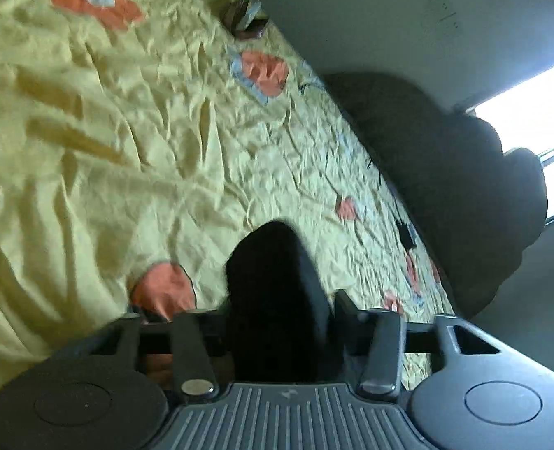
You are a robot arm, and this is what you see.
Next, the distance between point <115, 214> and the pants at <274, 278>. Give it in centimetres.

9.9 cm

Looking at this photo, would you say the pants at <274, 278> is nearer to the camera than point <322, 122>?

Yes

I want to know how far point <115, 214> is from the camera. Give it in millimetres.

148 mm

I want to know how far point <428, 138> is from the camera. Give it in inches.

44.6 in

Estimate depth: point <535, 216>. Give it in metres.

1.351 m

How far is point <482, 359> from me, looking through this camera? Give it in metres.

0.059 m

